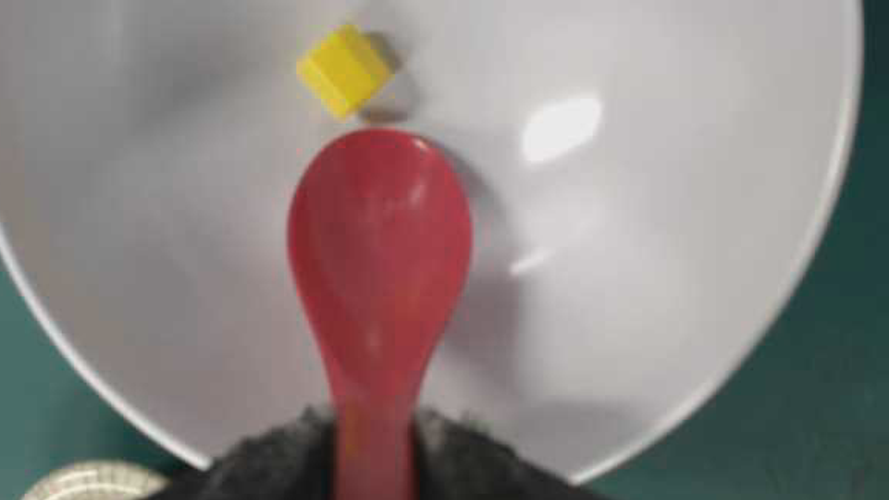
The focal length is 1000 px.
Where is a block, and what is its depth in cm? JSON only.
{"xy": [344, 70], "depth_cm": 20.5}
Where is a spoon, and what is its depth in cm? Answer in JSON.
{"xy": [380, 215], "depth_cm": 19.0}
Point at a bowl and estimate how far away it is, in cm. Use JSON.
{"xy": [647, 150], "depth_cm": 20.0}
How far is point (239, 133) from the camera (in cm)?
21.5
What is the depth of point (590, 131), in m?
0.211
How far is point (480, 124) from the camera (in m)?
0.218
